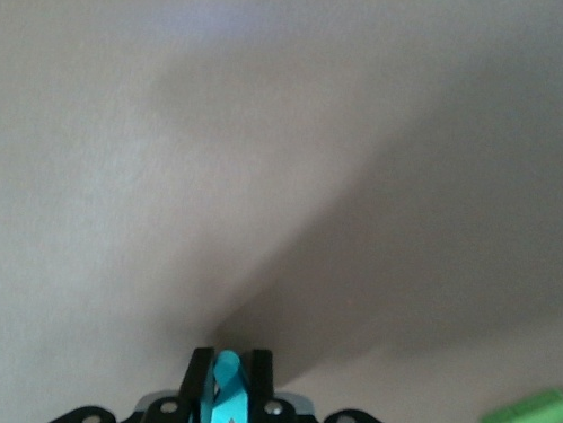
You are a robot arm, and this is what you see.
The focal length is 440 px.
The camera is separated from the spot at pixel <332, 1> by 5 inches.
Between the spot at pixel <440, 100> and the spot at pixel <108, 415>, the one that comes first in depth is the spot at pixel <108, 415>.
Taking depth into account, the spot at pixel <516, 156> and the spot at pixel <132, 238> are 5 inches apart.
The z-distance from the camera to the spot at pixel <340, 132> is 6 inches.
